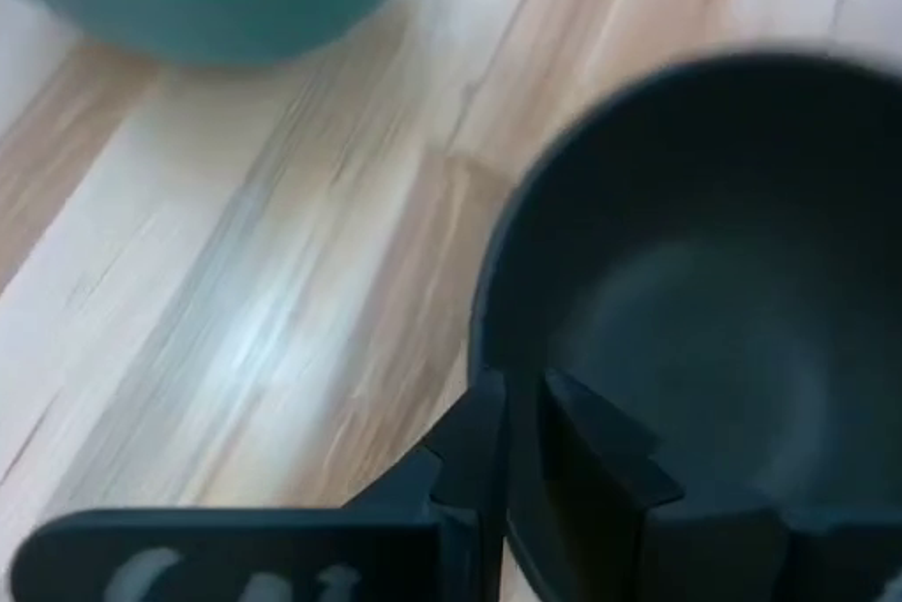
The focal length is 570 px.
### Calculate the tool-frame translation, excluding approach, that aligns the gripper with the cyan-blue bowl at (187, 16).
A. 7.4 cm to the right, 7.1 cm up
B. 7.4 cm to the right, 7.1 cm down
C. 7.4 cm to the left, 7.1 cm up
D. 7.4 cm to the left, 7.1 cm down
C. 7.4 cm to the left, 7.1 cm up

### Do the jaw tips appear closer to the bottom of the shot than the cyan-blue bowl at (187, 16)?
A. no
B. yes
B. yes

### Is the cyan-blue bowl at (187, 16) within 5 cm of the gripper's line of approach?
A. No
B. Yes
A. No

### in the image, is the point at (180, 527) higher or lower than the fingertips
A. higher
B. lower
B. lower

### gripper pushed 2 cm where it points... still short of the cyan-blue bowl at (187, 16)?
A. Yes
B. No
A. Yes

